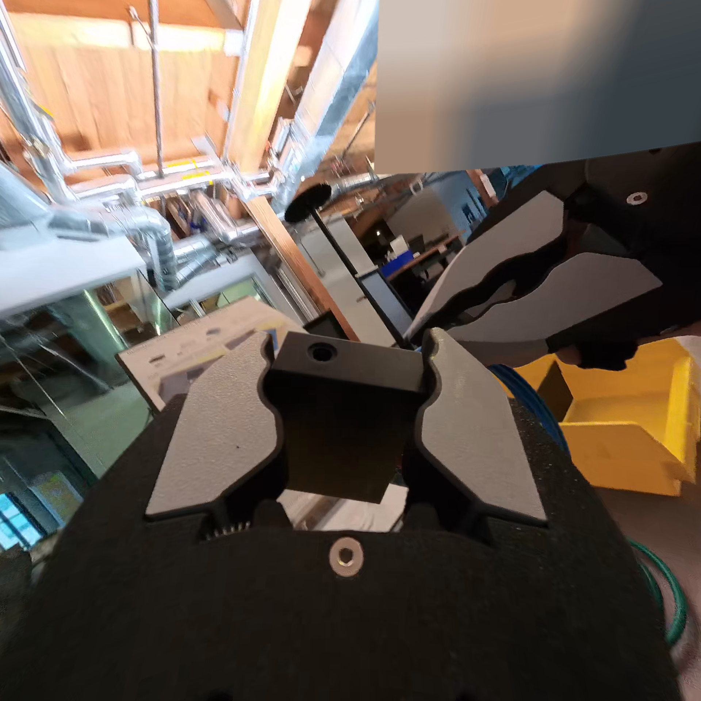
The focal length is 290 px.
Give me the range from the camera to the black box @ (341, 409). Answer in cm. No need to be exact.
Looks like 10 cm.
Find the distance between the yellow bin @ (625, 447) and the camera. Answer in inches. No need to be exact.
It's roughly 12 in from the lens.
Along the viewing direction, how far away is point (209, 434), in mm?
Roughly 75 mm from the viewpoint.
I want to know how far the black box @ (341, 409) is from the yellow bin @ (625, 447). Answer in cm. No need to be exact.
Straight line: 35 cm.
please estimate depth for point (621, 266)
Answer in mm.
Somewhere near 112 mm.
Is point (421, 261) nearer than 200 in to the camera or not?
yes
